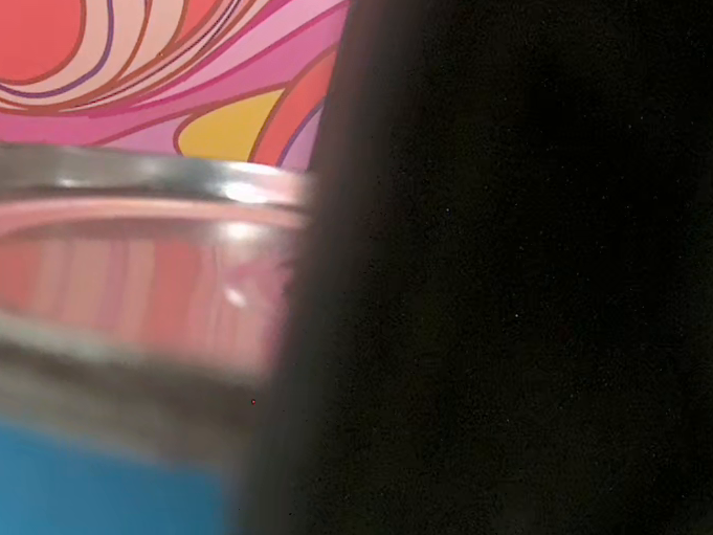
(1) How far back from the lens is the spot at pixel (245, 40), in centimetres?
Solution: 52.4
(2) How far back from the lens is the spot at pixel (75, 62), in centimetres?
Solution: 54.4
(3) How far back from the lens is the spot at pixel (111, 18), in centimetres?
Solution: 52.7
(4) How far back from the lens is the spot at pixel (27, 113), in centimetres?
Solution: 56.8
